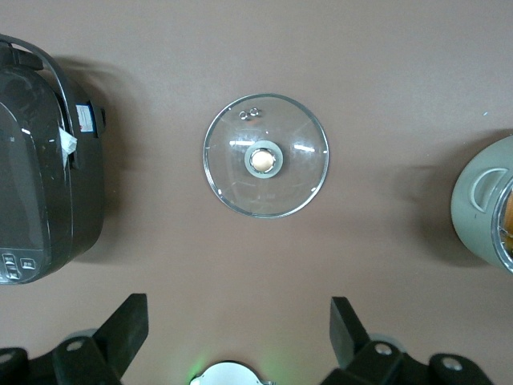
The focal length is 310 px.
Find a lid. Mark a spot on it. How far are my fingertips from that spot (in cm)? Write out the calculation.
Where the fingertips would meet: pixel (239, 313), depth ≈ 16.4 cm
Lid: pixel (266, 156), depth ≈ 54.5 cm
Ahead = object depth − fingertip depth = 54.5 − 16.4 = 38.1 cm
Right of the fingertips ≈ 2.3 cm
Down from the fingertips ≈ -13.1 cm
Straight-line distance = √(ahead² + right² + down²) = √(38.1² + 2.3² + (-13.1)²) = 40.4 cm
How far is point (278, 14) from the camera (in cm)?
54.5
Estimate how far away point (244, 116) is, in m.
0.59
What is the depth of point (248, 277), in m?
0.67
